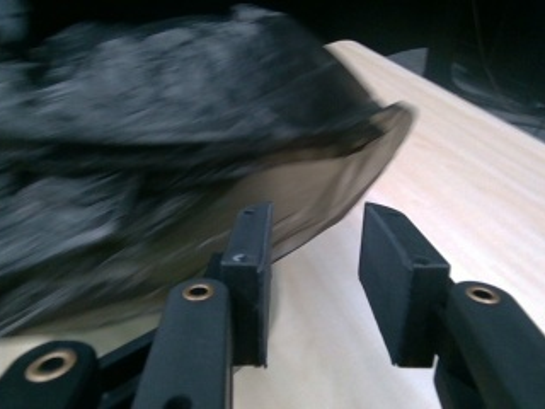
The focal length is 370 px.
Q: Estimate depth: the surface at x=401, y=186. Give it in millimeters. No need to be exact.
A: Around 401 millimetres.
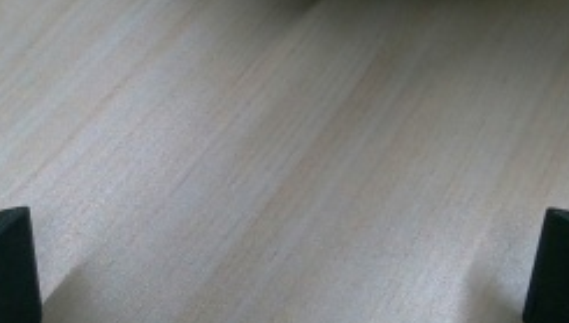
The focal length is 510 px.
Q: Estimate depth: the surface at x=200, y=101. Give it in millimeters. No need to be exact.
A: Around 120 millimetres.
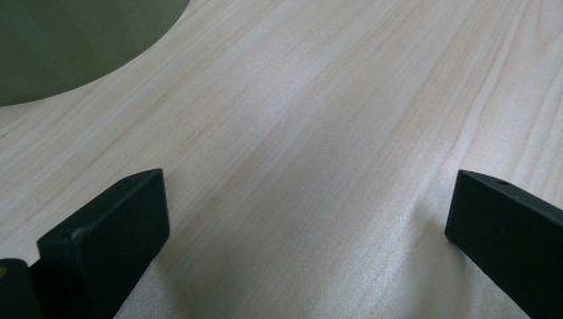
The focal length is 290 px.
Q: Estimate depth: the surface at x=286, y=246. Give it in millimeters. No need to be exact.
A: Around 95 millimetres.
